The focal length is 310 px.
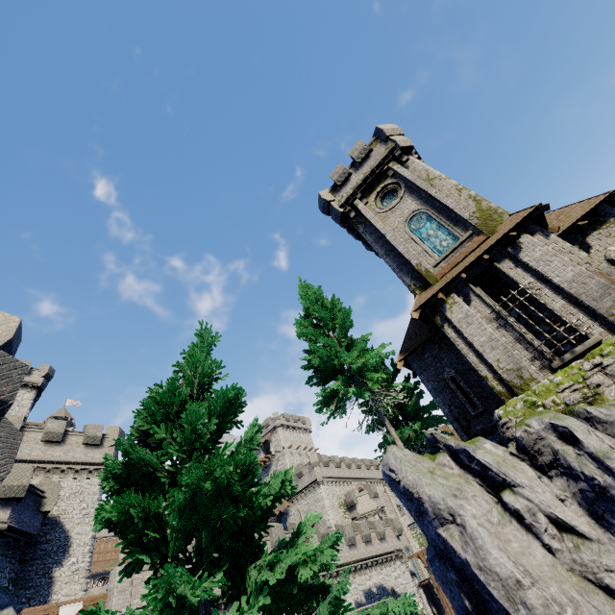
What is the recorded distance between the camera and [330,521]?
43969mm

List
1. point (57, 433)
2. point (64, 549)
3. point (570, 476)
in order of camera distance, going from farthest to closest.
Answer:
point (57, 433) → point (64, 549) → point (570, 476)

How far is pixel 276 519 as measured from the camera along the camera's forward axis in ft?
166

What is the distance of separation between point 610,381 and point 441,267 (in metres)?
8.11

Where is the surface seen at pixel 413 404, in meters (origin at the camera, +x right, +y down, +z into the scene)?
(6.37, 5.79, 18.44)

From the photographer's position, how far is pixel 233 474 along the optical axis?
513 centimetres

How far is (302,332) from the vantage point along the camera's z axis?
17.7 metres

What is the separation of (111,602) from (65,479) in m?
11.9

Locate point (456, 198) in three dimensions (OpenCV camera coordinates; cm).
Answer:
(832, -607, 1712)

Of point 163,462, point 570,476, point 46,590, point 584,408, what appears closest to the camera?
point 163,462

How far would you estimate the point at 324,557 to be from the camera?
15.5 feet

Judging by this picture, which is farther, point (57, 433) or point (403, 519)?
point (403, 519)

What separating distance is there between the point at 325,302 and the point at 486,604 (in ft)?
50.8

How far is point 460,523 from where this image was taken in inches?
340

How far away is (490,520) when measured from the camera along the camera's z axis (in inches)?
350

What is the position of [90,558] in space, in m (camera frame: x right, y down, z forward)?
(-16.42, 19.04, 23.30)

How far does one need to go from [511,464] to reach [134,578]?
2286 centimetres

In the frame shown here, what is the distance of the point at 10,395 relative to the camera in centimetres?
731

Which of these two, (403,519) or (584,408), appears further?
(403,519)

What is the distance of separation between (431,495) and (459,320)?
299 inches

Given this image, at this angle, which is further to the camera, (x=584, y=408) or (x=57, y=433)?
(x=57, y=433)

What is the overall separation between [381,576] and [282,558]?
38161 millimetres

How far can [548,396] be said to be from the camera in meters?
10.6
